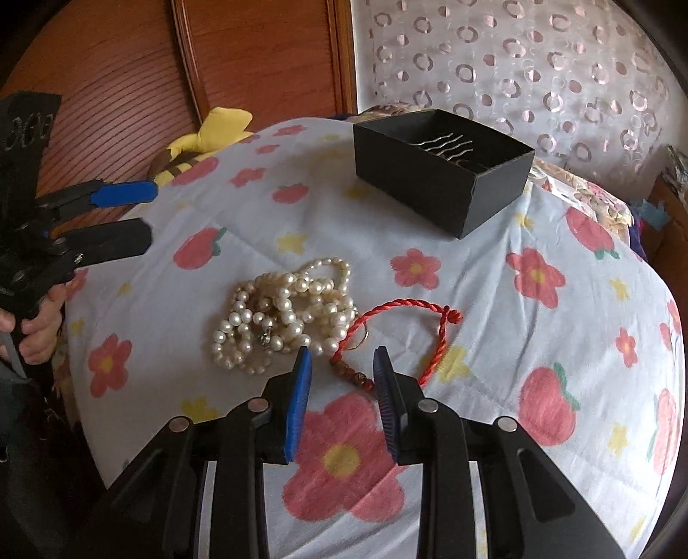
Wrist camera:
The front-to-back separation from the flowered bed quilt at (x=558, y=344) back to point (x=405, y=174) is 64 millimetres.
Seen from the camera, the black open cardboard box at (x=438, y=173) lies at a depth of 160 millimetres.
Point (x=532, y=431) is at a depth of 99 millimetres.
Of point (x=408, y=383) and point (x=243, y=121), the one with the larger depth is point (x=243, y=121).
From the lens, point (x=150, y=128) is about 517 millimetres away.
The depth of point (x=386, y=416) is 86 millimetres.
